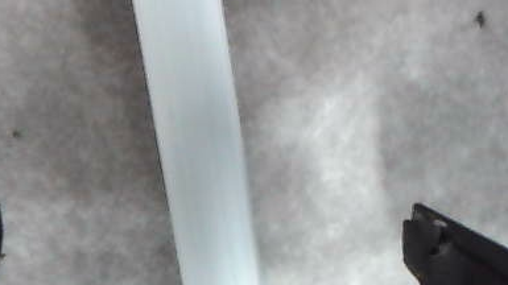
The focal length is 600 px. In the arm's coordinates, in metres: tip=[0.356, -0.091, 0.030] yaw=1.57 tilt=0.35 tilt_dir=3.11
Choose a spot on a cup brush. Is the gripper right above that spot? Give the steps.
Cup brush: pixel (185, 120)
Going straight down, the gripper lands at: (206, 223)
Error right in the image: about -0.004 m
Error up in the image: about 0.023 m
Image right, in the arm's axes = (cos(yaw), sin(yaw)) = (cos(1.57), sin(1.57)) = (0.001, 1.000)
Image up, in the arm's axes = (-sin(yaw), cos(yaw)) = (-1.000, 0.001)
Move = error right * image right + error up * image up = -0.004 * (0.001, 1.000) + 0.023 * (-1.000, 0.001) = (-0.023, -0.004) m
New position = tip + move = (0.356, -0.091) + (-0.023, -0.004) = (0.333, -0.095) m
Length of the move = sqrt((-0.023)^2 + (-0.004)^2) = 0.023 m
Lined up (within 0.02 m)? 0.023 >= 0.02, so no
